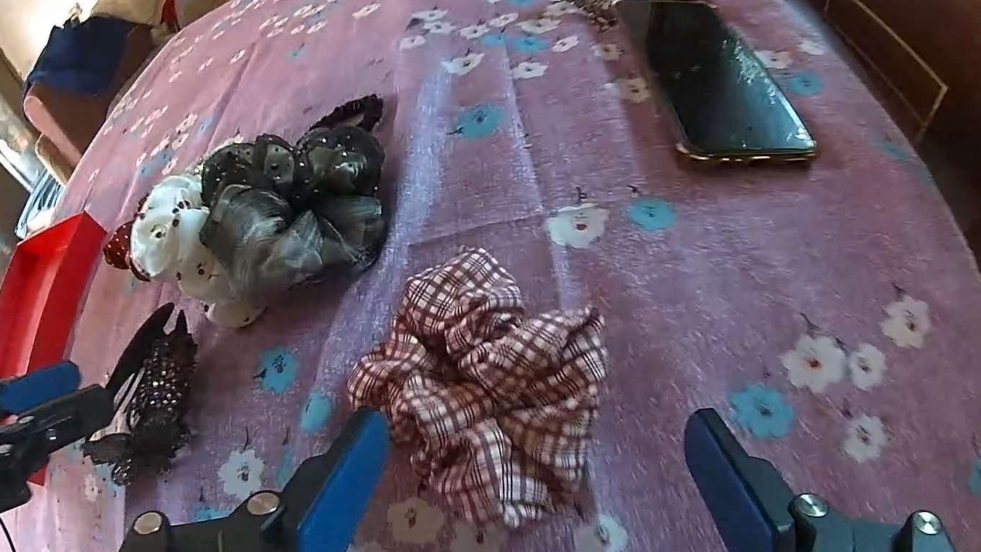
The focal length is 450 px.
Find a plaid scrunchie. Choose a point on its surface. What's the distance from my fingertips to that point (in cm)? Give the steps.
Where the fingertips would meet: pixel (540, 414), depth ≈ 12.9 cm
Plaid scrunchie: pixel (485, 372), depth ≈ 13.0 cm
Forward = object depth - fingertip depth = 13.0 - 12.9 = 0.1 cm
Right of the fingertips ≈ -1.6 cm
Down from the fingertips ≈ -1.3 cm
Total distance = sqrt(forward^2 + right^2 + down^2) = sqrt(0.1^2 + (-1.6)^2 + (-1.3)^2) = 2.1 cm
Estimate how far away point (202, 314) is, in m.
0.194
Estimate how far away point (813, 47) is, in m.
0.220
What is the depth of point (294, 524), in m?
0.066
